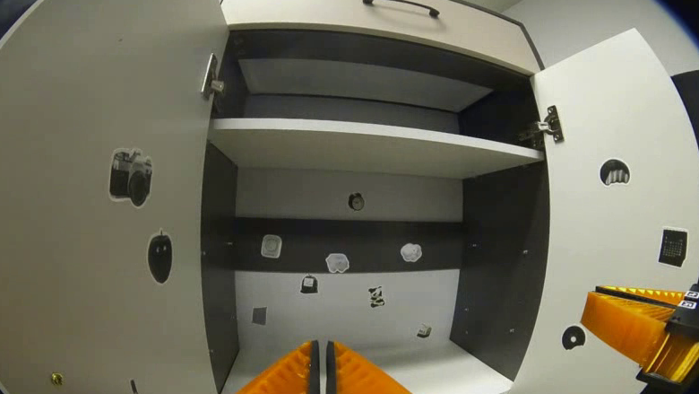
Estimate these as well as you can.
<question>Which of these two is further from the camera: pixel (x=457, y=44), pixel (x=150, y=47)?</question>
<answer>Pixel (x=457, y=44).</answer>
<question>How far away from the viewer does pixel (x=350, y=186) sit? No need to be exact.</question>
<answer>57 cm.</answer>
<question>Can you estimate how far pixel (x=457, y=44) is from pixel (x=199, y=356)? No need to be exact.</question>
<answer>51 cm.</answer>
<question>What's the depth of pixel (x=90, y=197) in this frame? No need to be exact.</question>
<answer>9 cm.</answer>
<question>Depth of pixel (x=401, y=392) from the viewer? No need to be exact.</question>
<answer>8 cm.</answer>
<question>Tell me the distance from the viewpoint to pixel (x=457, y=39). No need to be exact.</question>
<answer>31 cm.</answer>
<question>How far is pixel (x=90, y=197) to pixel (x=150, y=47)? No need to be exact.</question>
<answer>11 cm.</answer>
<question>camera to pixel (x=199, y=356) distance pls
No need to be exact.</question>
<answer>22 cm.</answer>
